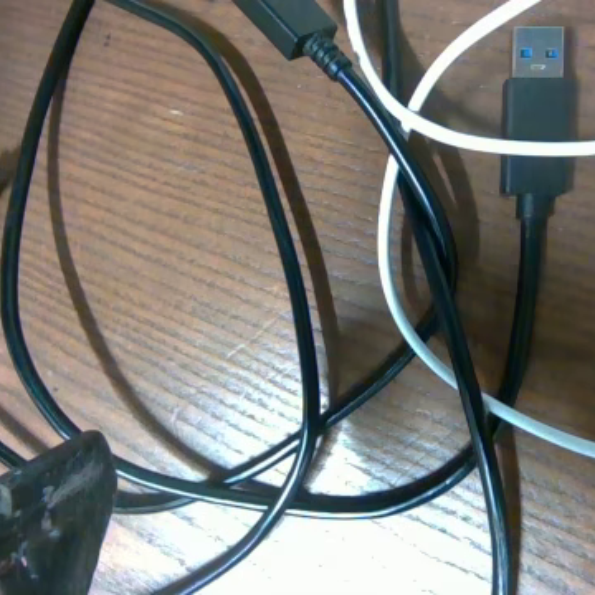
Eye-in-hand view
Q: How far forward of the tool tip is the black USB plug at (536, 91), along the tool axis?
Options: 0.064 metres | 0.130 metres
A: 0.064 metres
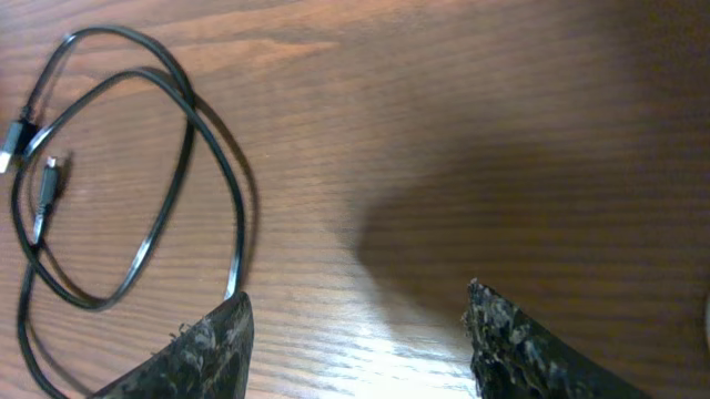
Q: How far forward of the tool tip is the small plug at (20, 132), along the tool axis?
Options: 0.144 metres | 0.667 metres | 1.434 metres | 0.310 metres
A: 0.144 metres
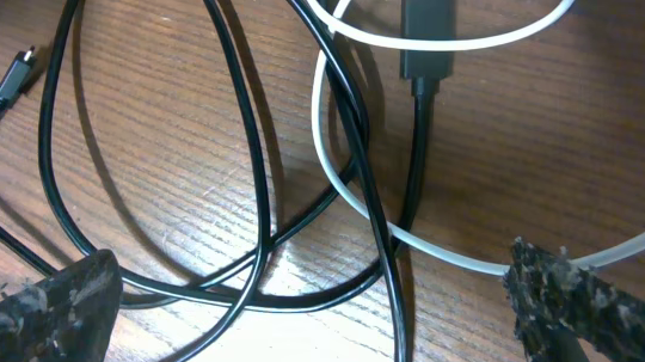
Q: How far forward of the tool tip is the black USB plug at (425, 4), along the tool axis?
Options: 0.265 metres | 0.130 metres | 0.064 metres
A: 0.064 metres
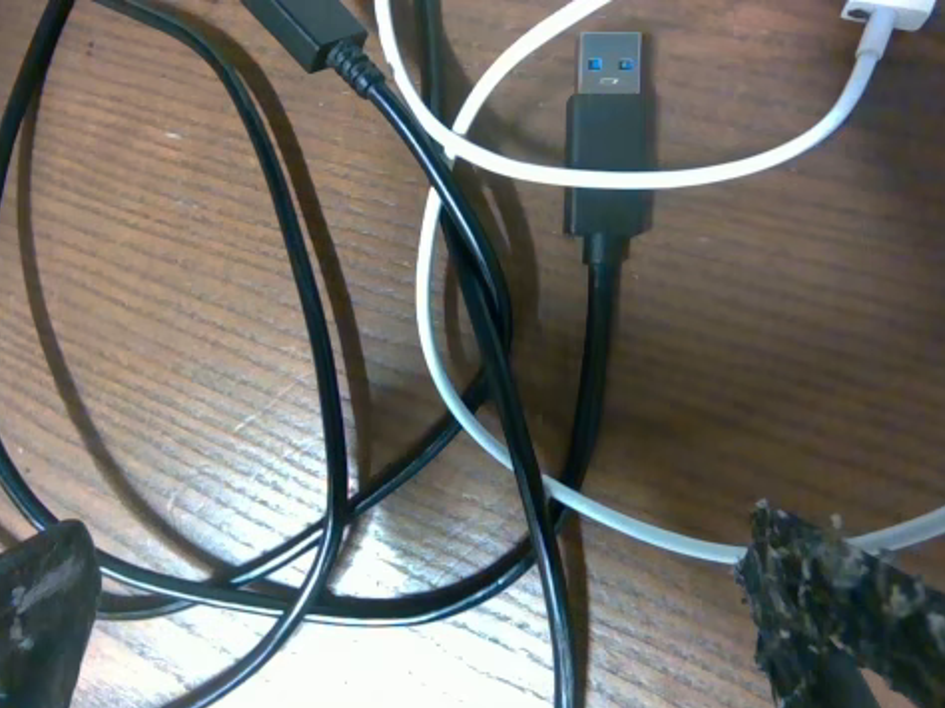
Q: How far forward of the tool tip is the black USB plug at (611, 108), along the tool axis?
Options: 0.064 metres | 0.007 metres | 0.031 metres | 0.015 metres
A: 0.064 metres
